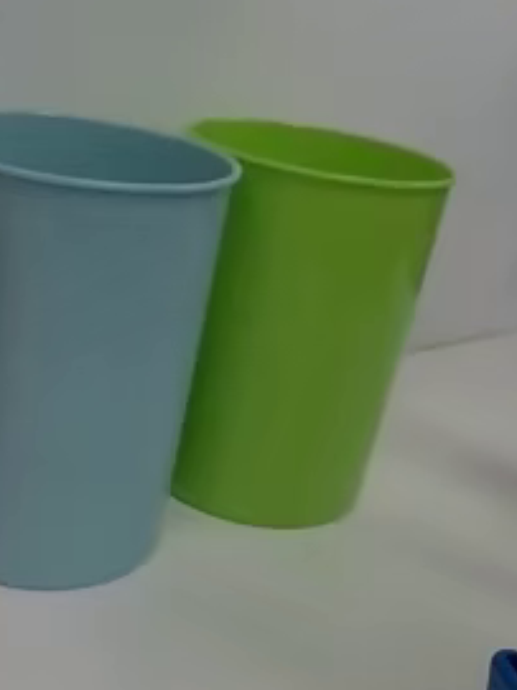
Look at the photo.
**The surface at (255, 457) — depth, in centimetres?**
About 60.8cm.

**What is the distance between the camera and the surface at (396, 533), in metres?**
Approximately 0.651m.

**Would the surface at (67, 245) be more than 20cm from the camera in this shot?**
yes

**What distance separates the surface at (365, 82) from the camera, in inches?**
Somewhere near 31.2in.

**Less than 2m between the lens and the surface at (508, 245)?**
yes

